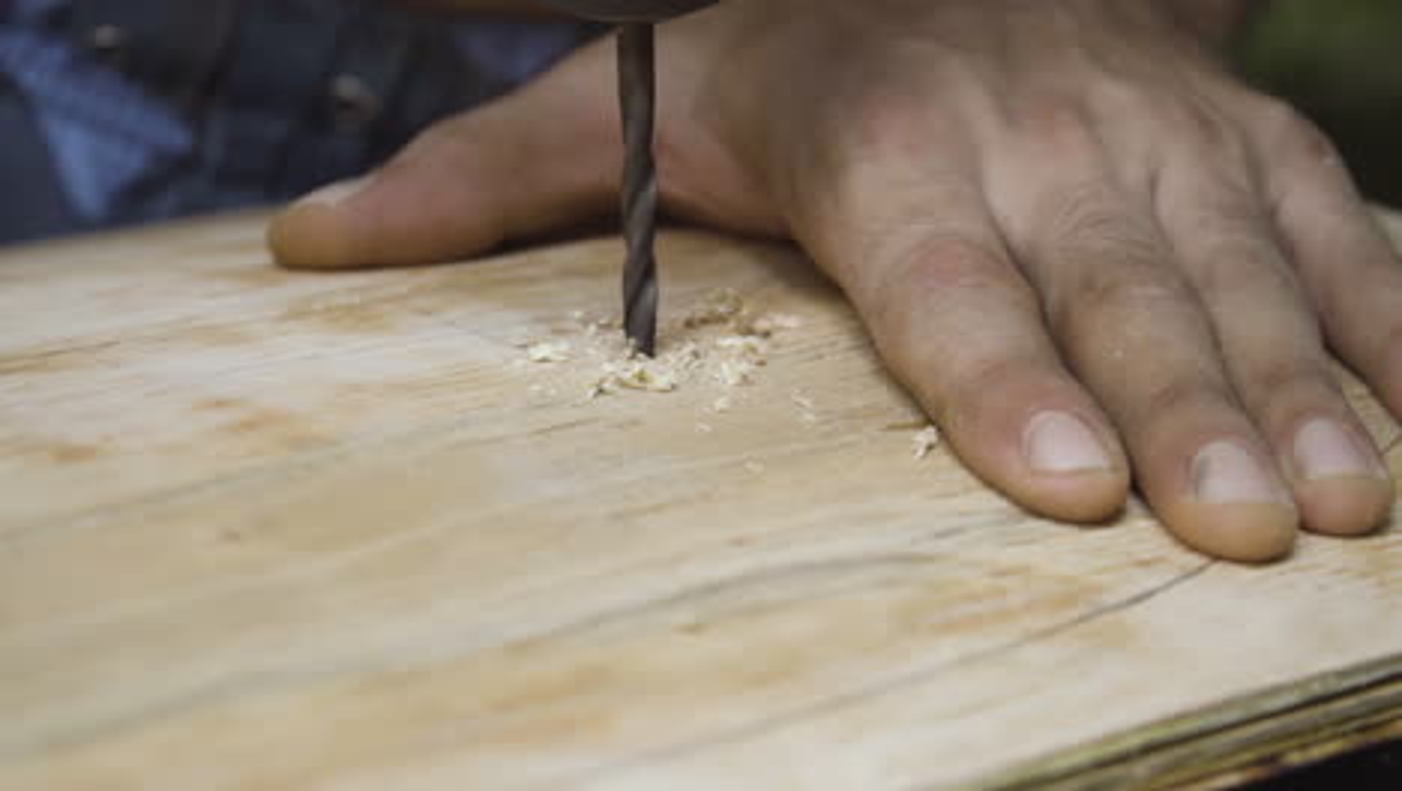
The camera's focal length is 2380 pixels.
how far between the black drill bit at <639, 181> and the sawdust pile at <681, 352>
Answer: 1.2 inches
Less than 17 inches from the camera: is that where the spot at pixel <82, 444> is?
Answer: yes
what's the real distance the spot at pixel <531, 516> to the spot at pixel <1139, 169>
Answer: 5.7 inches
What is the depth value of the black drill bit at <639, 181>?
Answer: 14.5 inches
